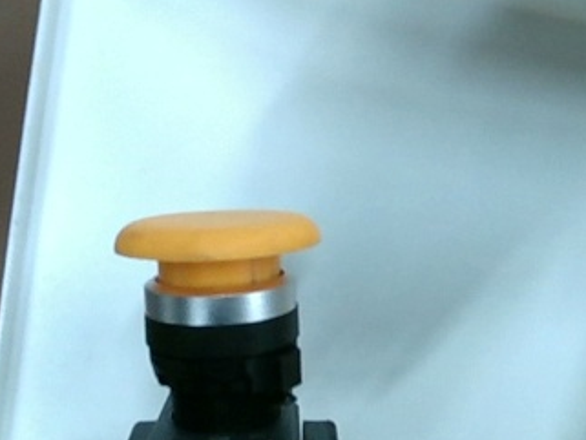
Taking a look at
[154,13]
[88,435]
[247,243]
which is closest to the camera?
[247,243]

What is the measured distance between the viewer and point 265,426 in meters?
0.13

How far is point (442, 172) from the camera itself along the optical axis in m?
0.19

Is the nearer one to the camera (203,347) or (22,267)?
(203,347)

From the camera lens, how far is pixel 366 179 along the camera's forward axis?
192 millimetres

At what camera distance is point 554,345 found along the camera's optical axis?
20.2 cm

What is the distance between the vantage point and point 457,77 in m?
0.18

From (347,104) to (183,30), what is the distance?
47mm

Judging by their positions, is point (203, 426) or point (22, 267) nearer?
point (203, 426)

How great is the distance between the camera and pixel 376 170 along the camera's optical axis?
191mm

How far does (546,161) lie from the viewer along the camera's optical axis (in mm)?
188

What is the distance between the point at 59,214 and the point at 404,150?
0.09m

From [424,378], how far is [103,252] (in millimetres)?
99

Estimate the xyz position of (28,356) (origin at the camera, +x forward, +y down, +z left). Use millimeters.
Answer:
(192, 37, 72)

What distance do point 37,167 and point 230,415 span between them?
8.8 centimetres

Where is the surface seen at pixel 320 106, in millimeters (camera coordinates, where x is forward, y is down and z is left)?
(186, -30, -7)

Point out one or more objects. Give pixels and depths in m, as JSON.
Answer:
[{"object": "yellow button", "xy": [218, 240], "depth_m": 0.128}, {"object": "drawer", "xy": [50, 146], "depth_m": 0.180}]

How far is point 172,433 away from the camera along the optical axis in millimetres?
132
